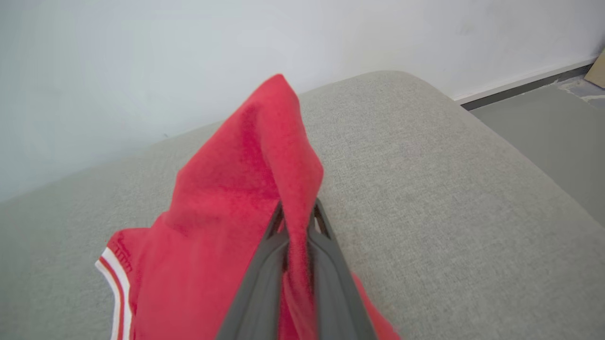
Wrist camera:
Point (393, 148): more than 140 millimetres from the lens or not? yes
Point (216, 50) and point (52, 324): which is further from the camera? point (216, 50)
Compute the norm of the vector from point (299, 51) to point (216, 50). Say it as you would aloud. one hundred sixty-seven millimetres
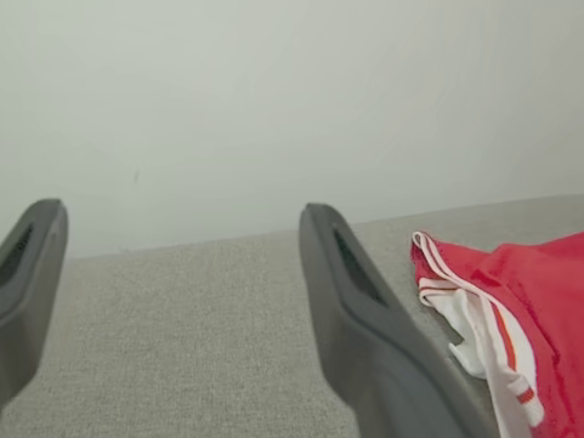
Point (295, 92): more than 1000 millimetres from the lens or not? no
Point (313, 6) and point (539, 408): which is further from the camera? point (313, 6)
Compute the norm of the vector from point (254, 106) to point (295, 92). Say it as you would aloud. forty-seven millimetres
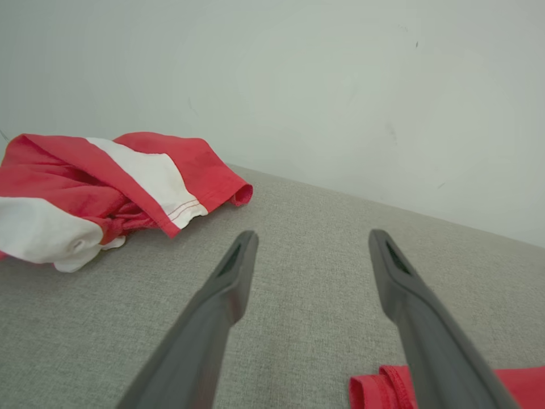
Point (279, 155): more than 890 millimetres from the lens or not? no
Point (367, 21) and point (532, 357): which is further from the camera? point (367, 21)
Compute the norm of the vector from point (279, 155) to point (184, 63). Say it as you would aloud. two hundred sixty millimetres
